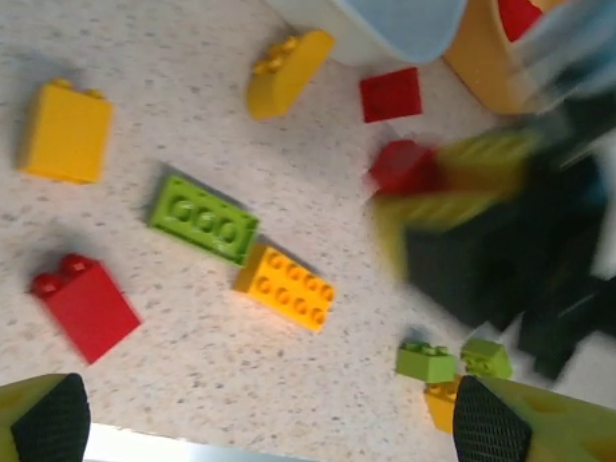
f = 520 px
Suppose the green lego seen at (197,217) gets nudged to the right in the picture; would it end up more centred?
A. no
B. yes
B
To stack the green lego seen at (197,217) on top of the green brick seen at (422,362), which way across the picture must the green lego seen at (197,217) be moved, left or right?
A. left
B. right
B
